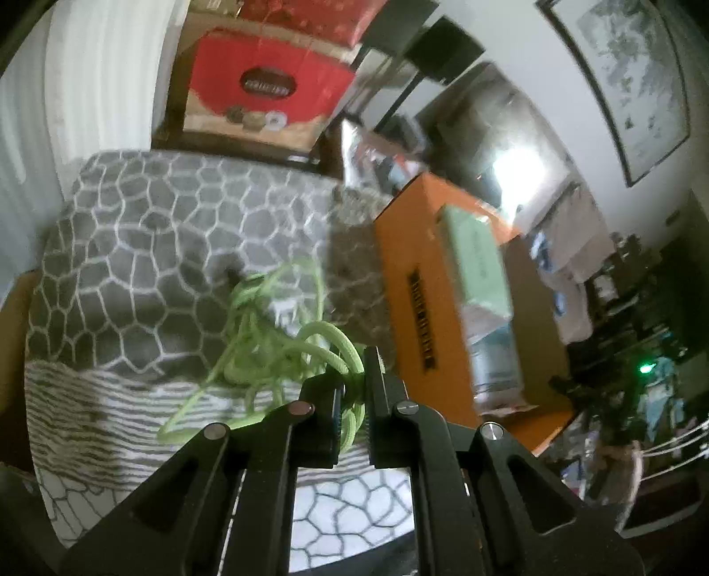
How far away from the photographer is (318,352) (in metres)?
0.117

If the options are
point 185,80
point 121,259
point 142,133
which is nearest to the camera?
point 121,259

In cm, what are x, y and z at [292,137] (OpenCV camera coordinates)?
(-14.0, -34.9, 56.7)

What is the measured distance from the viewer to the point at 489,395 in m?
0.279

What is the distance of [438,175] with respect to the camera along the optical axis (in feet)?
2.661

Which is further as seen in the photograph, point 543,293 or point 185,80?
point 185,80

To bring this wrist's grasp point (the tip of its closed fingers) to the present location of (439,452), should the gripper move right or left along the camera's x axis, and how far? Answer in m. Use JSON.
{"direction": "right", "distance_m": 0.022}

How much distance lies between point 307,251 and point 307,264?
15 millimetres

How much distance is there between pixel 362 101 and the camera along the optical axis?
0.921 metres

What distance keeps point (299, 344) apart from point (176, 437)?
12.5cm

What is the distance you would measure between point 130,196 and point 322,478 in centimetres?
30.4

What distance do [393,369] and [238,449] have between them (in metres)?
0.210

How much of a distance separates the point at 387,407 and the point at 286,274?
7.30 inches

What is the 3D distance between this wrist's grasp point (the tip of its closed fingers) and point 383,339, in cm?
14.1

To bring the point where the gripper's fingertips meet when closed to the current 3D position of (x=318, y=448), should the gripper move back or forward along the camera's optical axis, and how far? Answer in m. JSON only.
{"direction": "back", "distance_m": 0.065}

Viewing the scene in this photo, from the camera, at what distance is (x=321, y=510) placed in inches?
6.36

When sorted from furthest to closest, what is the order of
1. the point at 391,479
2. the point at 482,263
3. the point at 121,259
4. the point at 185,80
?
1. the point at 185,80
2. the point at 482,263
3. the point at 391,479
4. the point at 121,259

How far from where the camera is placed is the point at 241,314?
0.666 feet

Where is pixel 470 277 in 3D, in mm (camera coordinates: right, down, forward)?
(107, -8, 231)

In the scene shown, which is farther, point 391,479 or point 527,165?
point 527,165

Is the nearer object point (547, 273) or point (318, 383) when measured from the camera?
point (318, 383)

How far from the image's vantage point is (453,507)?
0.128ft

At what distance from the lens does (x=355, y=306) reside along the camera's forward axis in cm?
26.7

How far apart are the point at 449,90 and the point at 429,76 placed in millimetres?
294

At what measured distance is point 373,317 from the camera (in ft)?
0.894

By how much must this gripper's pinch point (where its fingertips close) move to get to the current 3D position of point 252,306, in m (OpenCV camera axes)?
(-0.079, -0.018, 0.077)

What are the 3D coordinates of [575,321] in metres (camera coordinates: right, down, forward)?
(1.451, 0.234, 1.330)
